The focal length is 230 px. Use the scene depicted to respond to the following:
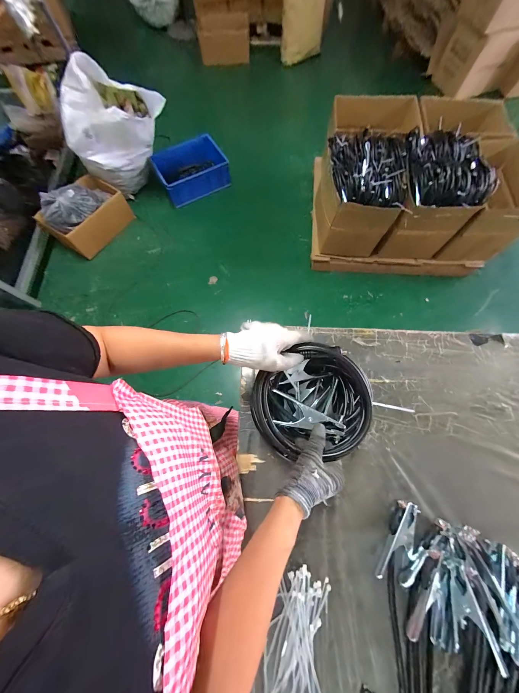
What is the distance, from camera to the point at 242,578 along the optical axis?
0.26 m

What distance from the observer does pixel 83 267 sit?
159.4cm

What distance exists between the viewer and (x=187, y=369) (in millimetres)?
1287

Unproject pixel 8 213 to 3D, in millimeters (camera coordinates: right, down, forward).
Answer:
(-1762, -935, 1621)

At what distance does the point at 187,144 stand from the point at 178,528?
79.86 inches

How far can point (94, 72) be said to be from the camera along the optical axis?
139.6 centimetres

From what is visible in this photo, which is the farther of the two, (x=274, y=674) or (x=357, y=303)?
(x=357, y=303)

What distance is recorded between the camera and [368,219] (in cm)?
109.4

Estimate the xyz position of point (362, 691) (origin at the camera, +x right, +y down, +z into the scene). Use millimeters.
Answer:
(166, 557, 372)

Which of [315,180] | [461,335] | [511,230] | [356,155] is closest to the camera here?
[461,335]

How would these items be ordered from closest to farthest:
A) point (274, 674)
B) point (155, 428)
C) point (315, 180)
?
point (155, 428) → point (274, 674) → point (315, 180)

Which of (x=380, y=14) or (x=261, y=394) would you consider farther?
(x=380, y=14)

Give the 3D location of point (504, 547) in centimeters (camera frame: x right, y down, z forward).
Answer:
(42.9, 35.2, 40.4)

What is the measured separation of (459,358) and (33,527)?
2.390 feet

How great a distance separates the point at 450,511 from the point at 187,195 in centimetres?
206.8

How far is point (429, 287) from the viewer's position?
1.39 metres

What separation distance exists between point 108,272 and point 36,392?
1.80m

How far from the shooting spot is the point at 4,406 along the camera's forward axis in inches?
6.15

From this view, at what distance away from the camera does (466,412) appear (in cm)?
50.5

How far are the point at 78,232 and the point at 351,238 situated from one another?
169.3 cm

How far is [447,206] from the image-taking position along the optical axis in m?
1.01

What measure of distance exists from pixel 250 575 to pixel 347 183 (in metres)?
1.30

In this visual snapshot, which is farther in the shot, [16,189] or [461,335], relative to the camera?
[16,189]
